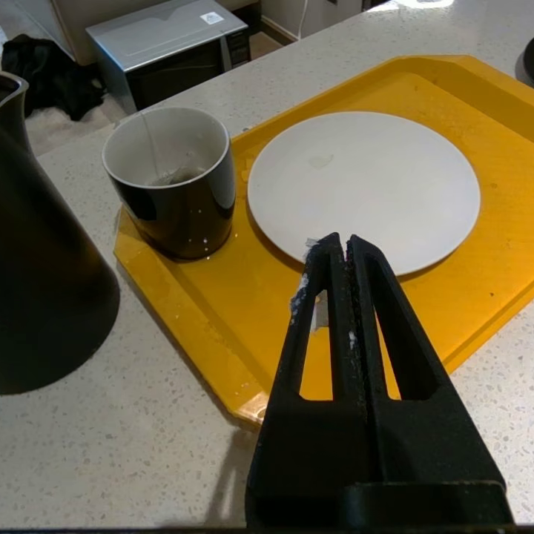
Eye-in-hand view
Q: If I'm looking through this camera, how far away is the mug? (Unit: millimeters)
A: 382 mm.
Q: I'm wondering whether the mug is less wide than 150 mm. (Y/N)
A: Y.
